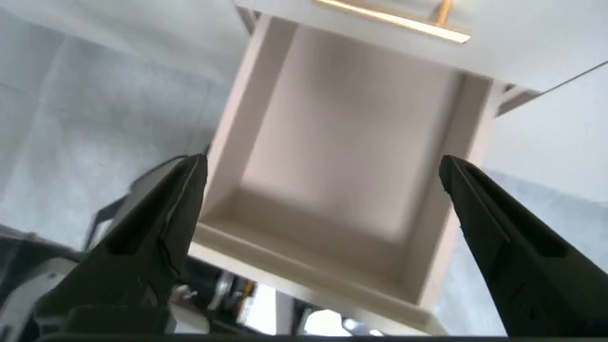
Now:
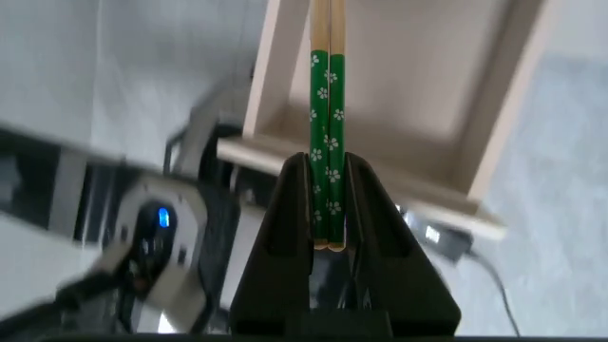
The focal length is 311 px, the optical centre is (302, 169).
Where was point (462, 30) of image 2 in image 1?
[408, 140]
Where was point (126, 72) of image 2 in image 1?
[67, 133]
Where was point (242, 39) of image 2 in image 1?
[200, 117]
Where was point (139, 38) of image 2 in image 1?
[90, 101]
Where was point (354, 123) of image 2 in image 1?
[302, 216]
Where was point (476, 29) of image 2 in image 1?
[420, 141]
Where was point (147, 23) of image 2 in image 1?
[103, 88]
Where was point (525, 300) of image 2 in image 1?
out of view
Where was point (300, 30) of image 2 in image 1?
[259, 120]
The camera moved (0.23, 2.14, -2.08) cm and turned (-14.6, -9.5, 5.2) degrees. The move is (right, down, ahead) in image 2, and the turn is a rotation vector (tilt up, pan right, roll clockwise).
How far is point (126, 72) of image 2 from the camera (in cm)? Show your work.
Same point in image 1: (67, 133)
Lens distortion: small
Corrected for the turn = (67, 133) rotated by (14.6, 9.5, -5.2) degrees = (125, 76)
Disparity in y = 76 - 72 = 4 px, too small to triangulate
Depth by eye ≈ 108.2 cm
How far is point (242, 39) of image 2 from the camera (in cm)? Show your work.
Same point in image 1: (200, 117)
Lens distortion: small
Corrected for the turn = (200, 117) rotated by (14.6, 9.5, -5.2) degrees = (241, 42)
Disparity in y = 42 - 39 = 3 px, too small to triangulate
Depth by eye ≈ 94.4 cm
